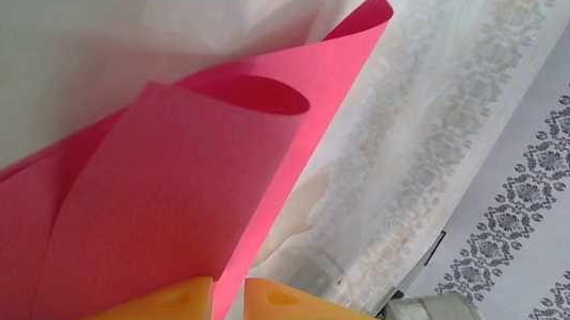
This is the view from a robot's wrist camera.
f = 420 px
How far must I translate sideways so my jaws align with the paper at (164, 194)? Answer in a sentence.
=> The left/right gap between the gripper fingers and the paper at (164, 194) measures 1.0 centimeters to the left.
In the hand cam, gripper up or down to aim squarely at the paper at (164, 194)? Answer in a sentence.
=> In the wrist camera frame, the gripper points at the paper at (164, 194) by going up.
